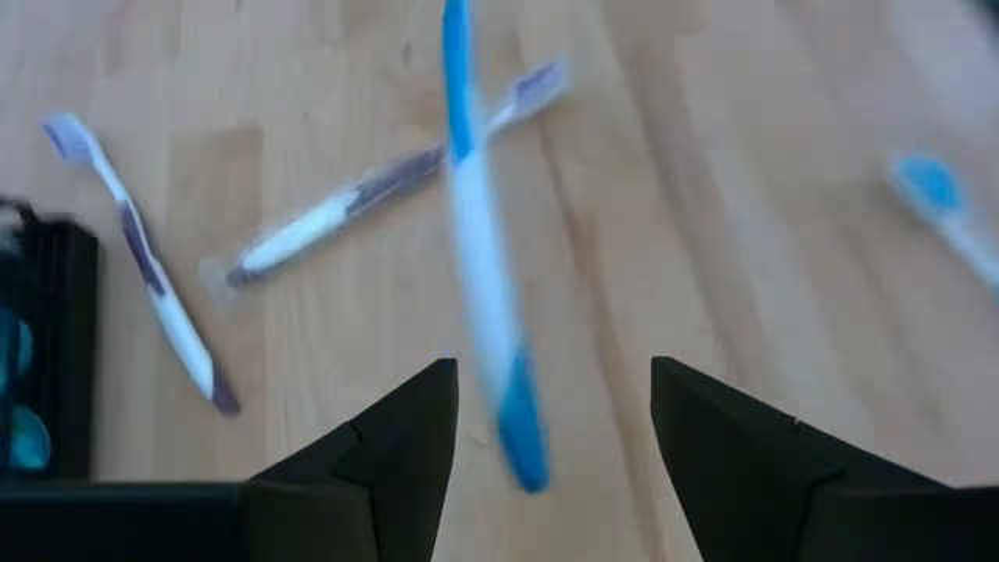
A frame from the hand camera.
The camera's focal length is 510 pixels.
(1) how far away is the brush located at x=74, y=141 from the camera in this shot
(in mm)
Solution: 249 mm
(2) Is the brush located at x=74, y=141 left or right of the gripper, and by how much in mm?
Solution: 225 mm left
